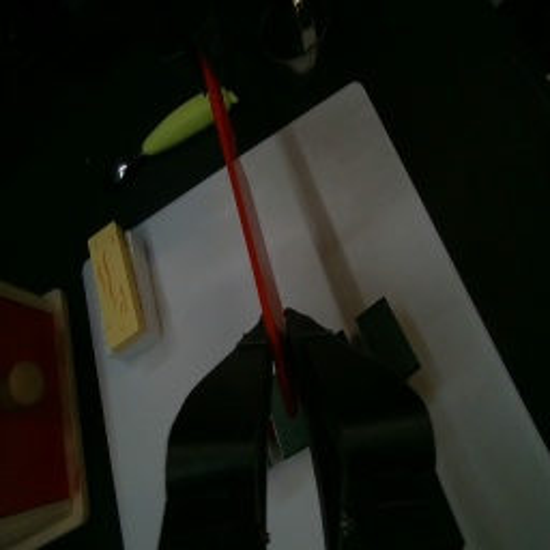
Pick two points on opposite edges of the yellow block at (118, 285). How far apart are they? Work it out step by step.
Physical size: about 3.2 cm
Opposite edges: (98, 290), (135, 282)
Apparent size = sqrt((135 - 98)^2 + (290 - 282)^2) = 38 px
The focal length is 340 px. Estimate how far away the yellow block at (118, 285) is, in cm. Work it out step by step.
Distance from the camera = focal length * physical size / apparent size = 340 * 3.2 / 38 = 28.6 cm
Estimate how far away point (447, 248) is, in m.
0.254
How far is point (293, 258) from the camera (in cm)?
27.9
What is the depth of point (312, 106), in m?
0.307
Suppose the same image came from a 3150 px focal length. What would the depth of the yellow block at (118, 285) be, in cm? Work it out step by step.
Distance from the camera = focal length * physical size / apparent size = 3150 * 3.2 / 38 = 265.3 cm
